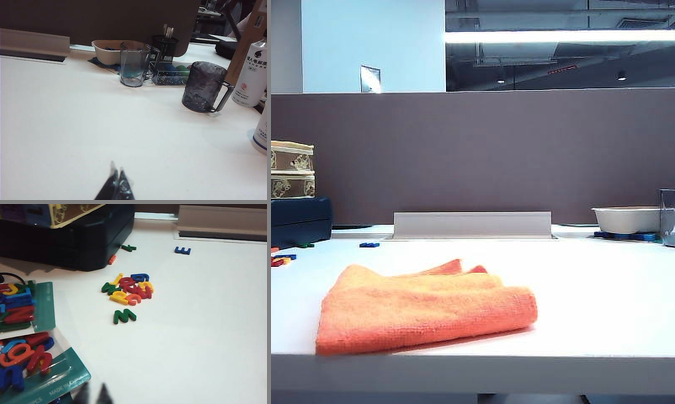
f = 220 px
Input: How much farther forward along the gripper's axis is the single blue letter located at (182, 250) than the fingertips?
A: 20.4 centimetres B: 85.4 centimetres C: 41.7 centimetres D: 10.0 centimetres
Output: C
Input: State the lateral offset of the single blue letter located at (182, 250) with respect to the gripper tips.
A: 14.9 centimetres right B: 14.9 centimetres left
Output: A
